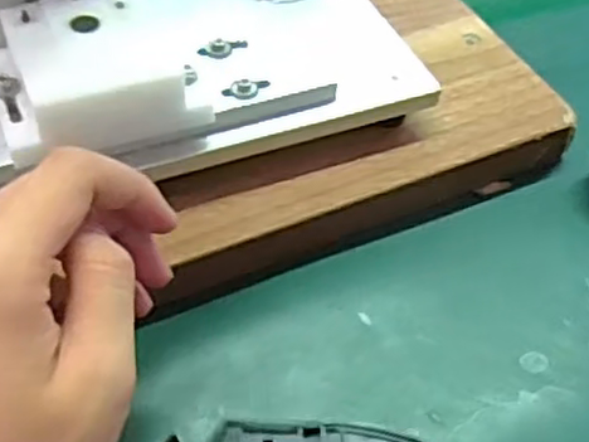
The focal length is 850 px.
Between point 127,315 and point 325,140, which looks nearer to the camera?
point 127,315

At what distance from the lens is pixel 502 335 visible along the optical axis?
0.372 meters

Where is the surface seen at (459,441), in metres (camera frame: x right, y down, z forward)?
(0.066, 0.088, 0.334)

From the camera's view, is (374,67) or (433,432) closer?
(433,432)

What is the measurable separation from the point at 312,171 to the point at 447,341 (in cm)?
9.9

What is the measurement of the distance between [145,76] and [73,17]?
0.044m

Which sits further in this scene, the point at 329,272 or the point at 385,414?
the point at 329,272

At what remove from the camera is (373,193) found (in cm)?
39.1

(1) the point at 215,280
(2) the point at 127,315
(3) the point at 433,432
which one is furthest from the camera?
(1) the point at 215,280

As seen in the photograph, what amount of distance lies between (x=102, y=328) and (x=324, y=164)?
17.5 centimetres

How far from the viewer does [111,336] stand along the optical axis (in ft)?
0.809

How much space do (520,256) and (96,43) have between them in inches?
8.39

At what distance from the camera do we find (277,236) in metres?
0.376

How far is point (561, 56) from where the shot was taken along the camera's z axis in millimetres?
503

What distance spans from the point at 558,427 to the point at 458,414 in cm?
4.2

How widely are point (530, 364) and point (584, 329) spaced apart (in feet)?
0.111

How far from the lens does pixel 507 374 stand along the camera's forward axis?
1.178 ft

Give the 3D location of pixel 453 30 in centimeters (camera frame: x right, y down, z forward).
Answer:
(8.8, -10.5, 46.9)

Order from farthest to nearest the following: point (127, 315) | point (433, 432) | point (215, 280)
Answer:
1. point (215, 280)
2. point (433, 432)
3. point (127, 315)

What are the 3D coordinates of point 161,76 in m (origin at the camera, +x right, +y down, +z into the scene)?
(-0.052, -0.056, 0.333)

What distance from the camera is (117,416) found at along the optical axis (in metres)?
0.248

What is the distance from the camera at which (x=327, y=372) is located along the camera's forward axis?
0.351 meters

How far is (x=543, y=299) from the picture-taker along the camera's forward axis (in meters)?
0.386
